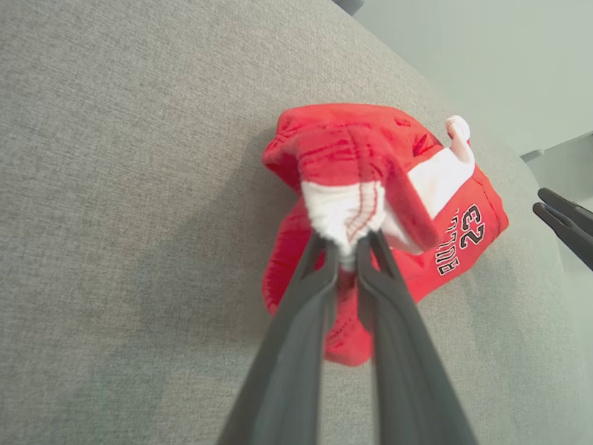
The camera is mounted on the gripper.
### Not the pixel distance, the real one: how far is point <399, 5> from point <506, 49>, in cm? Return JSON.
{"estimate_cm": 28.6}

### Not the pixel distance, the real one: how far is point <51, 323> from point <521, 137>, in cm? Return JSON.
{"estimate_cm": 126.5}

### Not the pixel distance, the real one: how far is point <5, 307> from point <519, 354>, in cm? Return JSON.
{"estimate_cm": 44.0}

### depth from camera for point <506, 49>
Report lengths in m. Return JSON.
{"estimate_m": 0.736}

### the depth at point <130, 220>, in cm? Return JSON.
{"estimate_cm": 17.5}

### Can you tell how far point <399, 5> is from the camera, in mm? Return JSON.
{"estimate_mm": 672}

